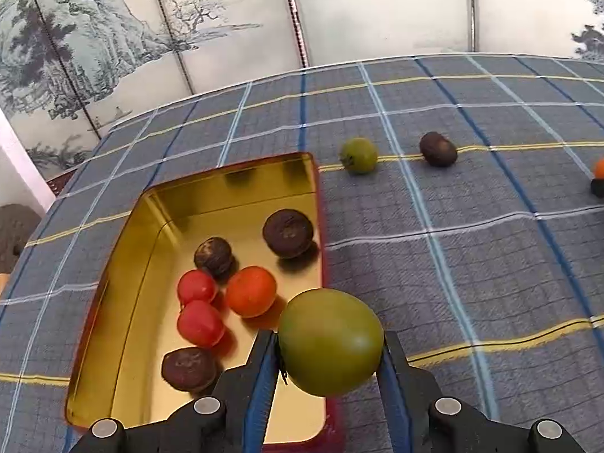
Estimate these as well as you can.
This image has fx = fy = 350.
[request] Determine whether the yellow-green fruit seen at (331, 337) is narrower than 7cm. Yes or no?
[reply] Yes
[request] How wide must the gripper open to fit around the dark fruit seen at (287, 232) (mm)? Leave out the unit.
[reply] 39
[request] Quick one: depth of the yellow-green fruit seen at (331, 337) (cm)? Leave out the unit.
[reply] 9.5
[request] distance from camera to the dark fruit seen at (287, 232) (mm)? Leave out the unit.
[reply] 264
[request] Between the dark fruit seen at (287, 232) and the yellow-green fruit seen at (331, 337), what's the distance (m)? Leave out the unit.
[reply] 0.176
